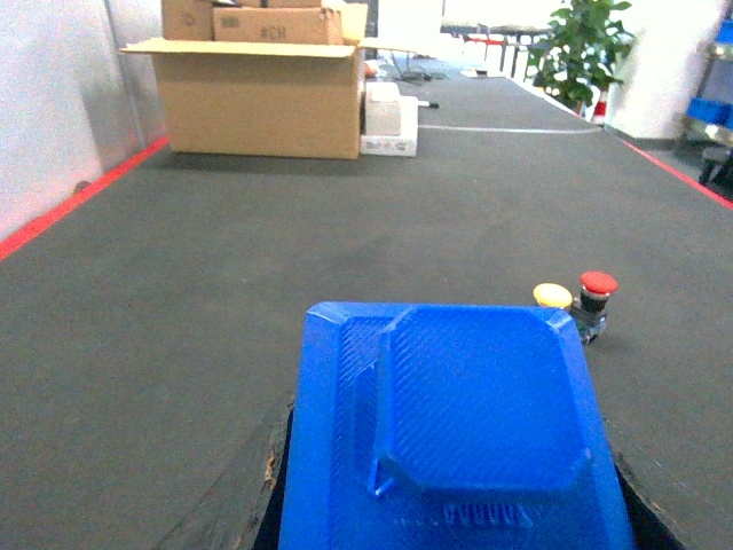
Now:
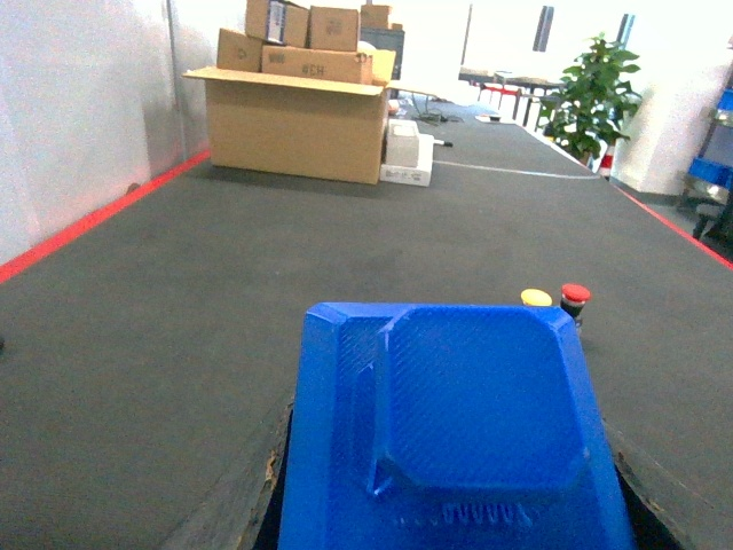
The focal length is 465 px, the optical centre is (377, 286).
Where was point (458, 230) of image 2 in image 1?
[451, 206]
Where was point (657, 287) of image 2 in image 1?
[682, 255]
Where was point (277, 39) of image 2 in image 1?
[229, 1]
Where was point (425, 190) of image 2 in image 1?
[412, 161]
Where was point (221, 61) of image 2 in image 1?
[168, 30]
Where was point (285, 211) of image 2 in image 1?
[255, 199]
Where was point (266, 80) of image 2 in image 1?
[220, 49]
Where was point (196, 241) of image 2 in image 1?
[152, 245]
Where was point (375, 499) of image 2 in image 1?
moved
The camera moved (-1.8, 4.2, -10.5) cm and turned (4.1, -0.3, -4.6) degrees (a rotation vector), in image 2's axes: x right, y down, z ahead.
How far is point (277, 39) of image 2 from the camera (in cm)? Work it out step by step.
Same point in image 1: (229, 1)
Lens distortion: small
Corrected for the turn = (229, 1) rotated by (-4.1, 0.3, 4.6) degrees = (259, 35)
Disparity in x = 259 − 277 = -18 px
Pixels from centre = 259 − 377 = -118 px
Depth = (focal length × move right − pixels from centre × move ahead) / disparity = (465 × (-1.8) − (-118) × (-10.5)) / (-18) = (-837 − 1239) / (-18) = -2076 / (-18) = 115.3 cm
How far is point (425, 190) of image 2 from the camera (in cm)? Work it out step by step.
Same point in image 1: (412, 161)
Lens distortion: small
Corrected for the turn = (412, 161) rotated by (-4.1, 0.3, 4.6) degrees = (422, 199)
Disparity in y = 199 − 190 = 9 px, too small to triangulate
Depth by eye ≈ 126.0 cm
